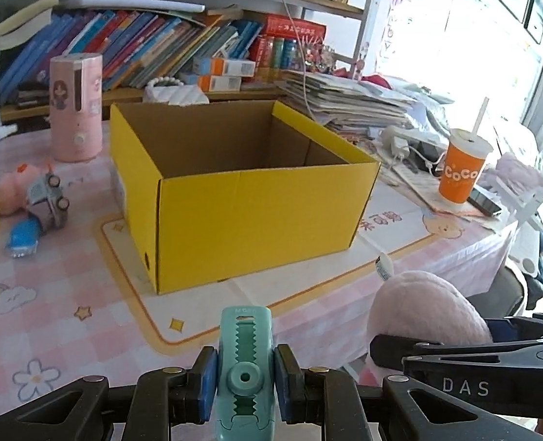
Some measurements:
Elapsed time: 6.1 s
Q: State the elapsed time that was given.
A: The elapsed time is 6.1 seconds.
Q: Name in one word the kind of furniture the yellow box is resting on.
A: Table
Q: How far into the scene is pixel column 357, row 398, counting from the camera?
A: About 7.8 cm
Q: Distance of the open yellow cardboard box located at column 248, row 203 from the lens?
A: About 31.2 cm
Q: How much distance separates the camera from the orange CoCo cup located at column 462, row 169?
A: About 59.0 cm
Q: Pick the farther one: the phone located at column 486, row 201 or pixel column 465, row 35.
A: Pixel column 465, row 35
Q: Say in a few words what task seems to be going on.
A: Moving items on a cluttered table
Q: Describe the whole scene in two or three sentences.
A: An open yellow box sits on a table with a pink patterned cloth, with a pink cylinder to its left and an orange cup to its right. Books and stacked papers fill the background, and a soft pale pink object is near the lower right. Black gripper parts and a teal piece show at the bottom of the view.
